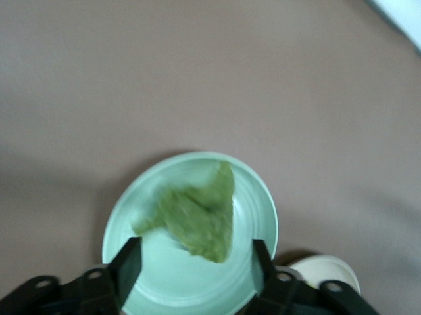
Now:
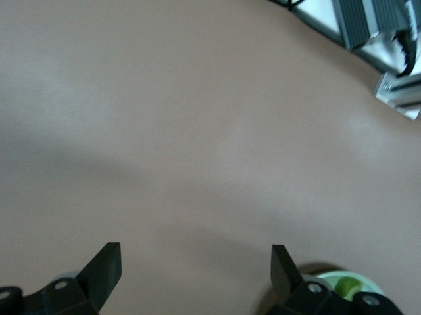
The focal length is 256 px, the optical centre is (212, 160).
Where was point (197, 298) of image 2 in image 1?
[6, 173]
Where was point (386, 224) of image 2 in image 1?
[289, 84]
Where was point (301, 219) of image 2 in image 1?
[171, 64]
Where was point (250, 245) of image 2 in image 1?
[91, 94]
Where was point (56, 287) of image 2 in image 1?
on the gripper
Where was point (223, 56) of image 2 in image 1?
out of view
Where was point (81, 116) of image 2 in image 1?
out of view
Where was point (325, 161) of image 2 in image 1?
out of view
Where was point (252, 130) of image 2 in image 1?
out of view
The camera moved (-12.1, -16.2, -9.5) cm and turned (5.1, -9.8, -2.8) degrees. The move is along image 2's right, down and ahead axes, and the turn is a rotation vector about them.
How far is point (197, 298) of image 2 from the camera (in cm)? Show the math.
In image 1: (6, 173)
Lens distortion: small
With the camera's turn undone = (6, 173) rotated by (-5.1, 9.8, 2.8) degrees = (68, 185)
Parallax in x = 68 - 197 = -129 px
Pixels from centre = 68 - 212 = -144 px
Depth = (focal length × move right - pixels from centre × move ahead) / parallax = (256 × (-12.1) - (-144) × (-9.5)) / (-129) = (-3097.6 - 1368) / (-129) = -4465.6 / (-129) = 34.6 cm
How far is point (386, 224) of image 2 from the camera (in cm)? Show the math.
In image 1: (289, 84)
Lens distortion: small
With the camera's turn undone = (289, 84) rotated by (-5.1, 9.8, 2.8) degrees = (341, 109)
Parallax in y = 109 - 224 = -115 px
Pixels from centre = 109 - 160 = -51 px
Depth = (focal length × move down - pixels from centre × move ahead) / parallax = (256 × (-16.2) - (-51) × (-9.5)) / (-115) = (-4147.2 - 484.5) / (-115) = -4631.7 / (-115) = 40.3 cm
